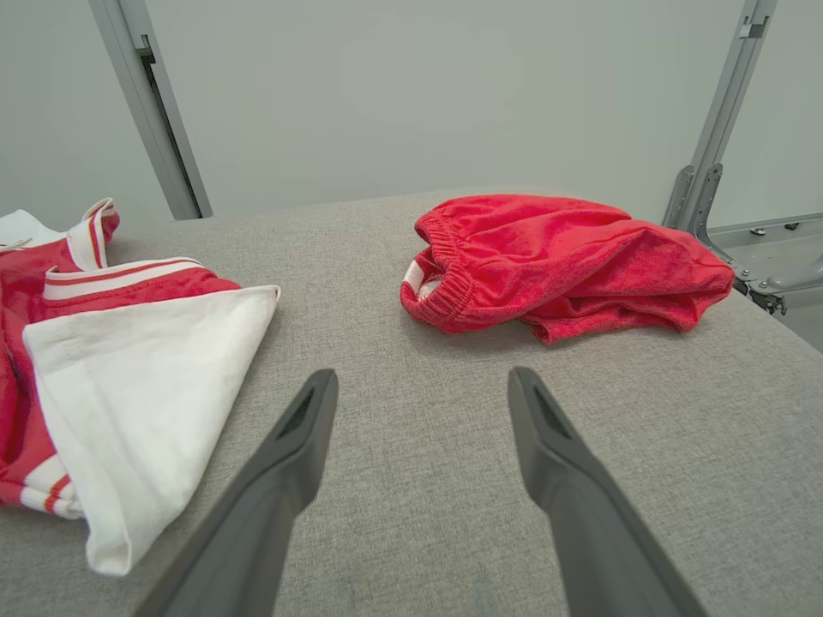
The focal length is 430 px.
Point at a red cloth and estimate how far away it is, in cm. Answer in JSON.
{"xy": [549, 262], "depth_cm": 21.2}
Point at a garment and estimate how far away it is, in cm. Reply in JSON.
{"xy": [58, 362], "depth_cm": 17.4}
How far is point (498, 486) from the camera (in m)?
0.17
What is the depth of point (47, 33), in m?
0.50
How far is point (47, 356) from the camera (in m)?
0.17
